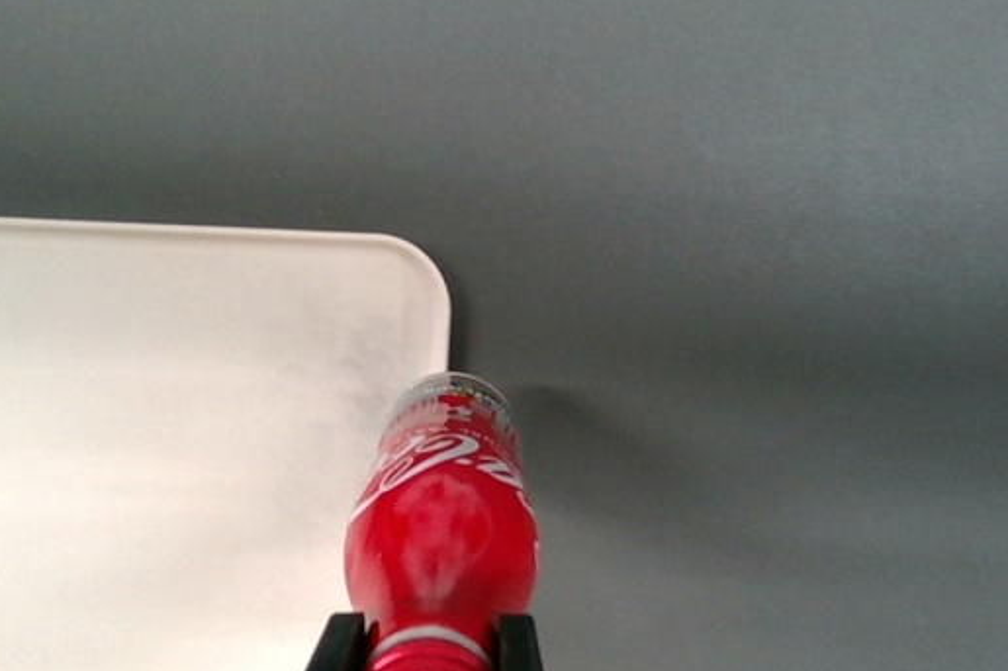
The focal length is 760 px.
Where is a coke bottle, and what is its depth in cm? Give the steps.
Location: (439, 525)
Opposite edges: (351, 602), (529, 602)
Apparent span = 529 − 351 = 178 px
True span ≈ 3.9 cm
Depth = focal length × true span / apparent span = 760 × 3.9 / 178 = 16.7 cm
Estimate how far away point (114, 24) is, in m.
0.35
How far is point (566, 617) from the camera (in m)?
0.36
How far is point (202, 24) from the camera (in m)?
0.34
